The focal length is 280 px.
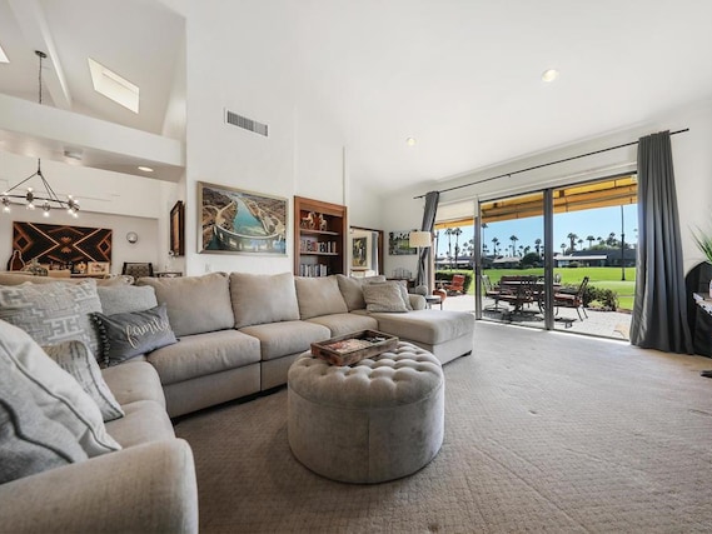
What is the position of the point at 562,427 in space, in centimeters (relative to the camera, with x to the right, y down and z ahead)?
(128, 99, 168)

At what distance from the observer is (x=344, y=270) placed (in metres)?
5.18

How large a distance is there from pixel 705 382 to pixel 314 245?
4809mm

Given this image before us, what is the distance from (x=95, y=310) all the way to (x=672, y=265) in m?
5.21

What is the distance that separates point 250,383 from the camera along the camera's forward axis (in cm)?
214

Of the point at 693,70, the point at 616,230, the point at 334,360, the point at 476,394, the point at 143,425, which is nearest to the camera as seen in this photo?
the point at 143,425

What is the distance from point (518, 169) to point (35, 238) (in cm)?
842

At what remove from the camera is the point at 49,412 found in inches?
27.1

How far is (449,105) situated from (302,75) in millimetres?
2010

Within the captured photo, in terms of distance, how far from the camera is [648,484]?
1.24m

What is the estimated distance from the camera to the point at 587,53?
8.67 feet

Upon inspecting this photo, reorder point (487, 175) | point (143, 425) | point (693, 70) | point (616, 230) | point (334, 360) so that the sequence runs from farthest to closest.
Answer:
point (487, 175) → point (616, 230) → point (693, 70) → point (334, 360) → point (143, 425)

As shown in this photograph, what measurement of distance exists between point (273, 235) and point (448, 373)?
2.84 m

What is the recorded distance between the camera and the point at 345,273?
17.0 ft

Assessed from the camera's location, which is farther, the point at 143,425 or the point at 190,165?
the point at 190,165

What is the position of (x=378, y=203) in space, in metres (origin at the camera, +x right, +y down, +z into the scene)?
(0.56, -1.50, 6.64)

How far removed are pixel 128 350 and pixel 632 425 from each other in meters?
3.08

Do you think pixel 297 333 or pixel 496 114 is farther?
pixel 496 114

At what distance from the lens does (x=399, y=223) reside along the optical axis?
6.30 m

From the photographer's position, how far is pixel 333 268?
5.34m

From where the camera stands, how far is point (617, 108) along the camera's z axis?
310cm

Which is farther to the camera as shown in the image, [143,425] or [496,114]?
[496,114]

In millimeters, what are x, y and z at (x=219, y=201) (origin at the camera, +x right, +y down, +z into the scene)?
(-1633, -792, 3542)
